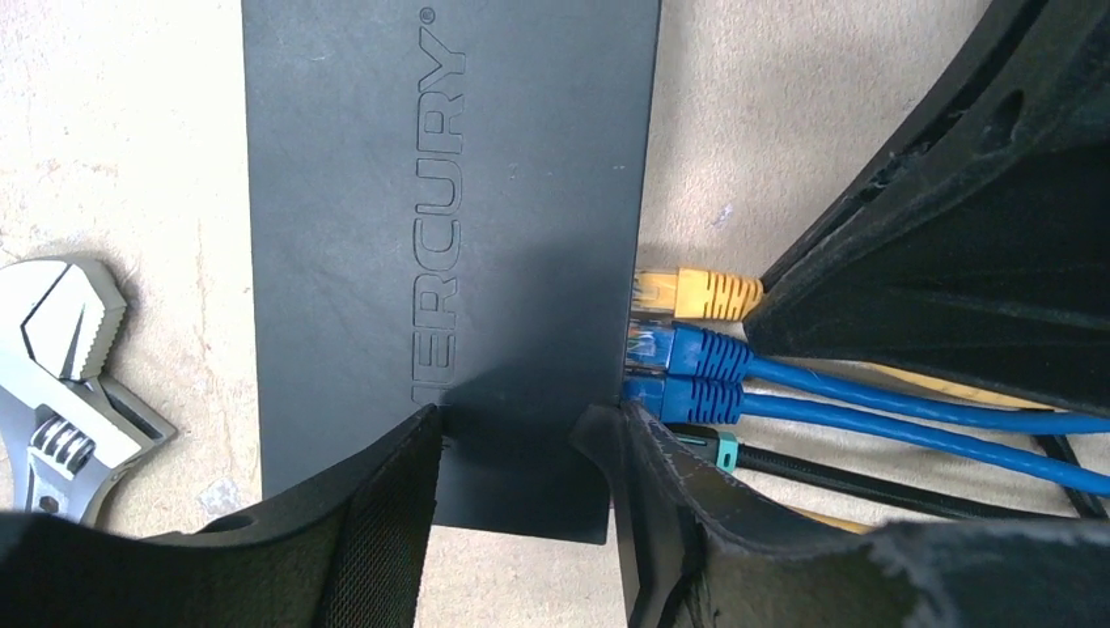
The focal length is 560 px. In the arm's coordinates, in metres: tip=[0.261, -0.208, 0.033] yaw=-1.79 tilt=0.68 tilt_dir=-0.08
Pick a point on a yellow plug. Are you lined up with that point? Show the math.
Yellow plug: pixel (691, 293)
Where the gripper would land, going straight down: (533, 411)
Gap right in the image ~ 0.040 m
Gap up in the image ~ 0.031 m
Image right, in the arm's axes = (cos(yaw), sin(yaw)) = (cos(-1.79), sin(-1.79)) = (-0.217, -0.976)
Image up, in the arm's axes = (-sin(yaw), cos(yaw)) = (0.976, -0.217)
Move = gap right * image right + gap up * image up = 0.040 * (-0.217, -0.976) + 0.031 * (0.976, -0.217) = (0.022, -0.046) m
Goal = tip + move = (0.261, -0.208) + (0.022, -0.046) = (0.283, -0.254) m
Length of the move = sqrt(0.022**2 + (-0.046)**2) = 0.051 m
Lined up (within 0.02 m)? 0.051 >= 0.02, so no
